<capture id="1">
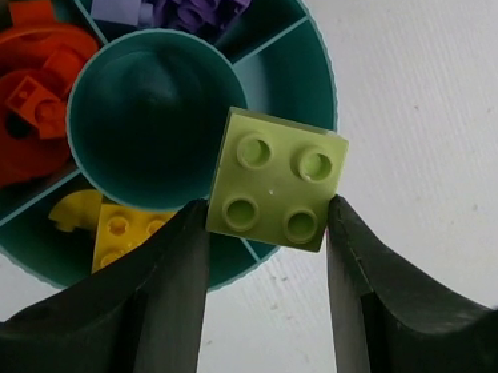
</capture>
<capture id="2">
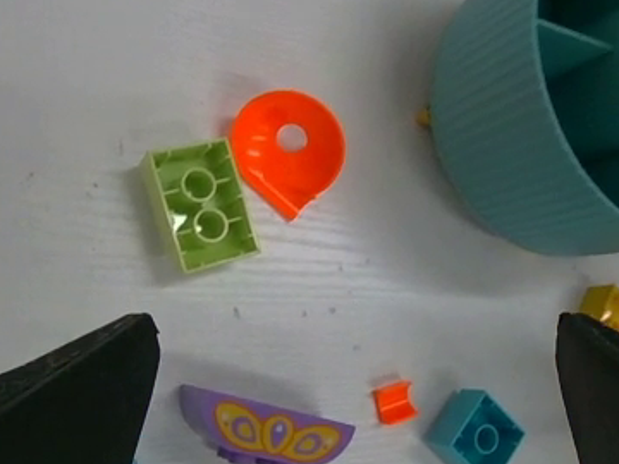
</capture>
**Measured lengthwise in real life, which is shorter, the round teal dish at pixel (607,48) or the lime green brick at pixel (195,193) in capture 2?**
the lime green brick

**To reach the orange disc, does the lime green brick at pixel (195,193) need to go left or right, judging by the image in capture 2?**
right

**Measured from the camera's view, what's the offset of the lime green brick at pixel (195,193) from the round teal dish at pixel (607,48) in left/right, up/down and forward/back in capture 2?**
left by 16.5 centimetres; down by 5.9 centimetres; back by 0.5 centimetres

